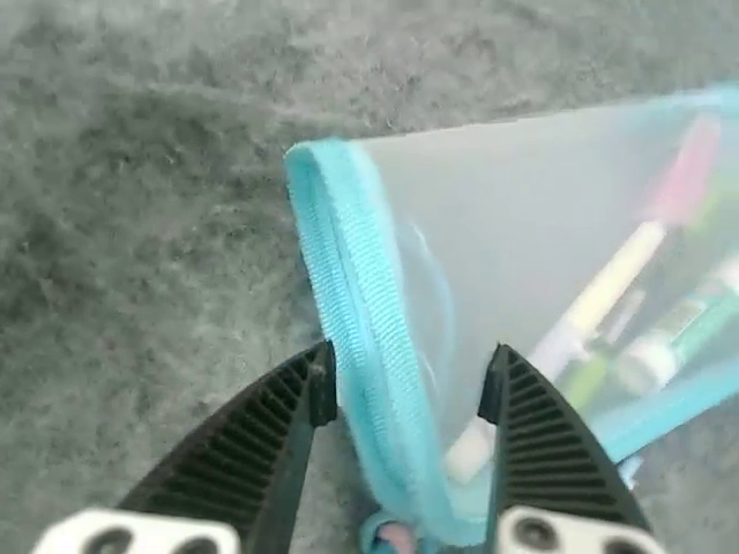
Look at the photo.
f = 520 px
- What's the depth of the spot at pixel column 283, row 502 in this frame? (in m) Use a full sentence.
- Measured from the camera, the spot at pixel column 283, row 502 is 0.092 m away.
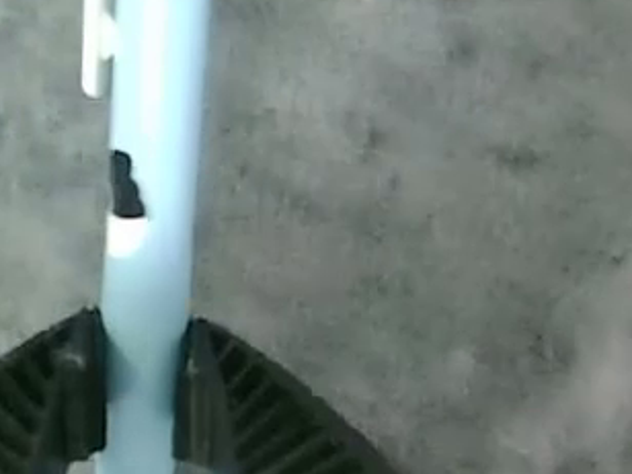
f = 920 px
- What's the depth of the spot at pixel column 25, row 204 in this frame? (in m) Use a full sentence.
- Measured from the camera, the spot at pixel column 25, row 204 is 0.136 m away.
